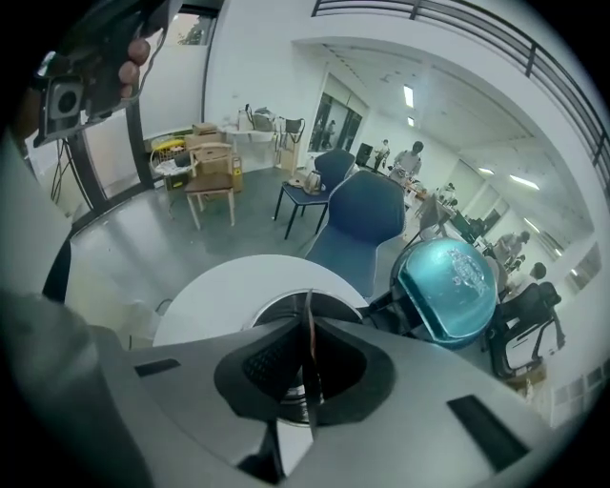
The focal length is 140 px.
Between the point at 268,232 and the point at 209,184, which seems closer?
the point at 209,184

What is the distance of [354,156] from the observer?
1145mm

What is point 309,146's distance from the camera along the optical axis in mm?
4041

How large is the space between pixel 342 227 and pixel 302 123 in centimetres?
219.2

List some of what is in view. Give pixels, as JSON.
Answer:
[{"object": "tea bag", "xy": [310, 376]}, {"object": "teal lid", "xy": [448, 292]}]

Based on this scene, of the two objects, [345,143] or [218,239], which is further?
[345,143]

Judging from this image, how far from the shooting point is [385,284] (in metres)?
1.455

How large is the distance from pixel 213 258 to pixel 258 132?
1.717m

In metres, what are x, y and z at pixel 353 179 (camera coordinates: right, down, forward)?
(0.275, -0.412, 0.795)

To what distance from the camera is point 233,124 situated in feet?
4.559

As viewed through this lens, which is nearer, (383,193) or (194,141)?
(383,193)

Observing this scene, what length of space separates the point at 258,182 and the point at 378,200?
2099 mm

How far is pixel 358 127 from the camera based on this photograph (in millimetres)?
5231

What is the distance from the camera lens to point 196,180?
1083mm

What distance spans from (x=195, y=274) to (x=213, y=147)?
119.1 centimetres

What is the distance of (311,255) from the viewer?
843 millimetres

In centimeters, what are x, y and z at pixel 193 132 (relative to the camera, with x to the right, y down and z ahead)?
(-136.8, -139.6, 118.8)

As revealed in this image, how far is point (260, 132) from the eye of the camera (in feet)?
5.248
